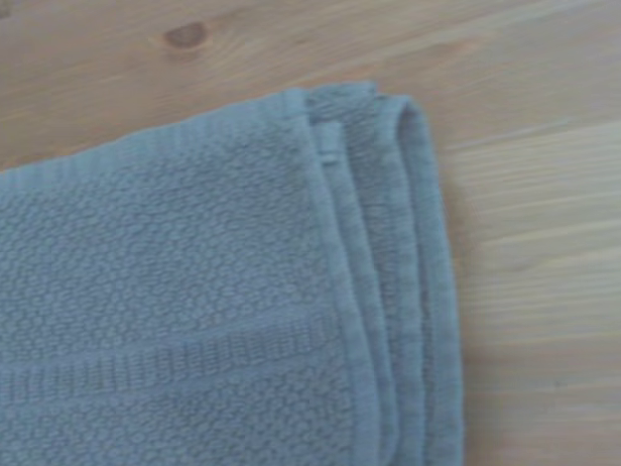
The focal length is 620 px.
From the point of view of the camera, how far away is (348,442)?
0.596 feet

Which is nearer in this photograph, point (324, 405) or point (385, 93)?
point (324, 405)

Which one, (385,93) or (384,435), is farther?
(385,93)

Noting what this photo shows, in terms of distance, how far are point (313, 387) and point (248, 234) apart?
56 millimetres

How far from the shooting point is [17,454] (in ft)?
0.73

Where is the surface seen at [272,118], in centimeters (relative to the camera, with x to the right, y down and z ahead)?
(-1.3, -4.0, 21.8)

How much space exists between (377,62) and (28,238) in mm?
153

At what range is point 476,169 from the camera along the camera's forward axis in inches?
8.52

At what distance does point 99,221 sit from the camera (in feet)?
0.77

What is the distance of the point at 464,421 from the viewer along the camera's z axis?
19.6 centimetres

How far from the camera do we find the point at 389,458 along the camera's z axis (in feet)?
0.61

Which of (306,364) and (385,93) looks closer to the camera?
(306,364)

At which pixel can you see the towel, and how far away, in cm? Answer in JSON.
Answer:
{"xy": [239, 296], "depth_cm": 20.5}

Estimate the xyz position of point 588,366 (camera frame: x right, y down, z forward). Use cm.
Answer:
(8.2, 4.0, 18.5)

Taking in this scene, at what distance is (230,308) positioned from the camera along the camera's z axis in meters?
0.20

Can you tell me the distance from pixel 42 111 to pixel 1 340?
0.14m

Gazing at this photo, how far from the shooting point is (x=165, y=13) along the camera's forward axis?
30.3 cm

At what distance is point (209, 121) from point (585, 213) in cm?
13.3
